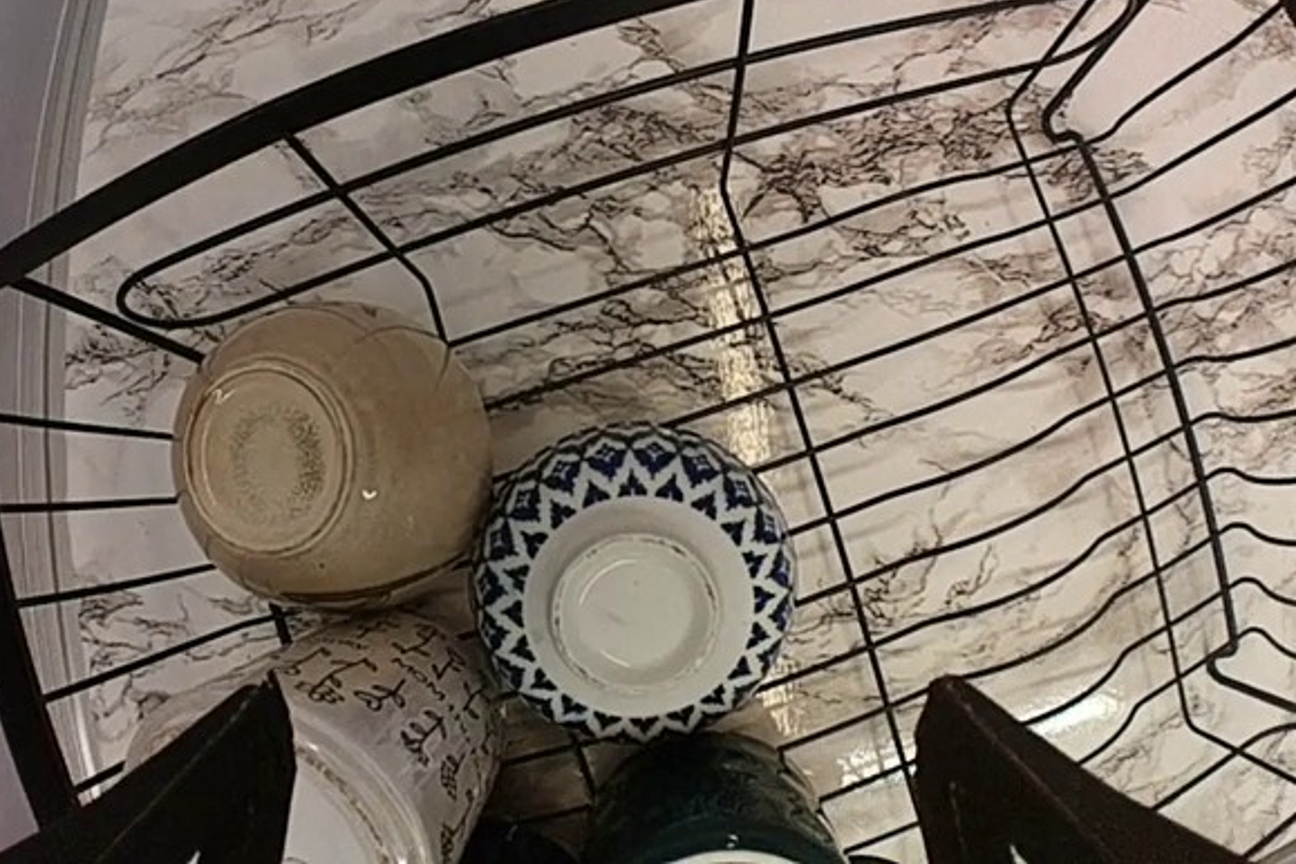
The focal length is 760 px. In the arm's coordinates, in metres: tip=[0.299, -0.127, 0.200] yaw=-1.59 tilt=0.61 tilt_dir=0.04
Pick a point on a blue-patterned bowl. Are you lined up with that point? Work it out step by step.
Blue-patterned bowl: pixel (636, 551)
Where the gripper would land if lowered vertically: (620, 600)
Offset right in the image: about 0.006 m
Offset up in the image: about 0.014 m
Image right, in the arm's axes = (cos(yaw), sin(yaw)) = (cos(-1.59), sin(-1.59)) = (-0.019, -1.000)
Image up, in the arm's axes = (-sin(yaw), cos(yaw)) = (1.000, -0.019)
Move = offset right * image right + offset up * image up = 0.006 * (-0.019, -1.000) + 0.014 * (1.000, -0.019) = (0.014, -0.006) m
Goal = tip + move = (0.299, -0.127) + (0.014, -0.006) = (0.313, -0.133) m
Distance to move = sqrt(0.014^2 + (-0.006)^2) = 0.015 m
Lined up (within 0.02 m)? 0.015 < 0.02, so yes
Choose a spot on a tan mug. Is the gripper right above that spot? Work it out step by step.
Tan mug: pixel (334, 428)
Where the gripper would land if lowered vertically: (620, 600)
Offset right in the image: about -0.081 m
Offset up in the image: about 0.050 m
Image right, in the arm's axes = (cos(yaw), sin(yaw)) = (cos(-1.59), sin(-1.59)) = (-0.019, -1.000)
Image up, in the arm's axes = (-sin(yaw), cos(yaw)) = (1.000, -0.019)
Move = offset right * image right + offset up * image up = -0.081 * (-0.019, -1.000) + 0.050 * (1.000, -0.019) = (0.052, 0.080) m
Goal = tip + move = (0.299, -0.127) + (0.052, 0.080) = (0.351, -0.047) m
Distance to move = sqrt(0.052^2 + 0.080^2) = 0.095 m
Lined up (within 0.02 m)? 0.095 >= 0.02, so no
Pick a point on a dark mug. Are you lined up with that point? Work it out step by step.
Dark mug: pixel (701, 795)
Where the gripper would land if lowered vertically: (620, 600)
Offset right in the image: about 0.023 m
Offset up in the image: about -0.062 m
Image right, in the arm's axes = (cos(yaw), sin(yaw)) = (cos(-1.59), sin(-1.59)) = (-0.019, -1.000)
Image up, in the arm's axes = (-sin(yaw), cos(yaw)) = (1.000, -0.019)
Move = offset right * image right + offset up * image up = 0.023 * (-0.019, -1.000) + (-0.062) * (1.000, -0.019) = (-0.062, -0.022) m
Goal = tip + move = (0.299, -0.127) + (-0.062, -0.022) = (0.237, -0.149) m
Distance to move = sqrt((-0.062)^2 + (-0.022)^2) = 0.066 m
Lined up (within 0.02 m)? 0.066 >= 0.02, so no
